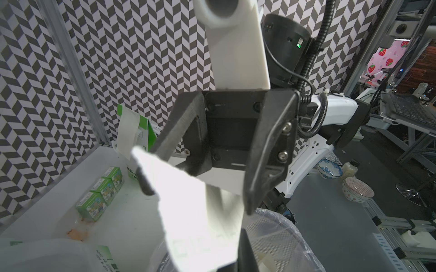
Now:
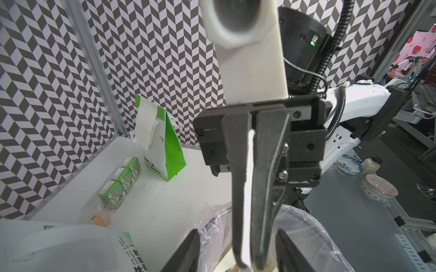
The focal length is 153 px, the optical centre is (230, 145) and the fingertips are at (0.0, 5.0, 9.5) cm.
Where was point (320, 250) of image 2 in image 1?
[294, 250]
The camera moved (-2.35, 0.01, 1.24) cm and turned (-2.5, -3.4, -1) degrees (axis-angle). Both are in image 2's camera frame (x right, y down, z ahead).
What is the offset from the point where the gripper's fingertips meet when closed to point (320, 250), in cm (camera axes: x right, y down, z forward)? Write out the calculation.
In image 1: (294, 250)
Lens distortion: small
With the camera's turn undone = (294, 250) rotated by (2.5, 3.4, 1) degrees = (301, 244)
Disparity in x = 301 - 320 = -19 px
Pixels from centre = 301 - 230 = 71 px
Depth = (focal length * move right - pixels from centre * move ahead) / disparity = (153 * (-2.35) - 71 * 1.24) / (-19) = (-359.55 - 88.04) / (-19) = -447.59 / (-19) = 23.6 cm
Right of the camera ~ 13.7 cm
Down from the camera ~ 15.1 cm
Offset = (right, down, depth) - fingertips = (13.7, 15.1, 23.6) - (0.0, 5.0, 9.5) = (13.7, 10.1, 14.1) cm
Between the fingers? no
